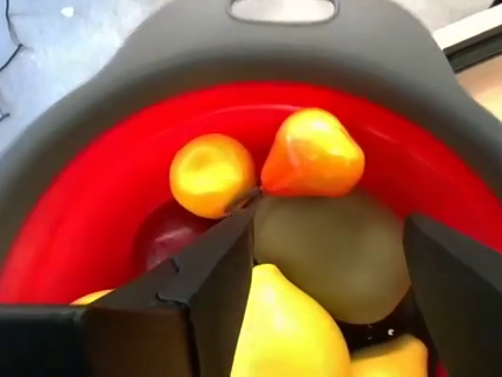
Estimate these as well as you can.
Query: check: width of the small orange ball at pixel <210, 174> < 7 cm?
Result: yes
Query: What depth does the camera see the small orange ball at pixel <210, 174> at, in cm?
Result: Roughly 13 cm.
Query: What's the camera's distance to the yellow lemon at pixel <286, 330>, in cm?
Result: The camera is 12 cm from the yellow lemon at pixel <286, 330>.
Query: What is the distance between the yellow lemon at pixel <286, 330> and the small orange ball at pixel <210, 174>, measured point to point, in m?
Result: Roughly 0.06 m.
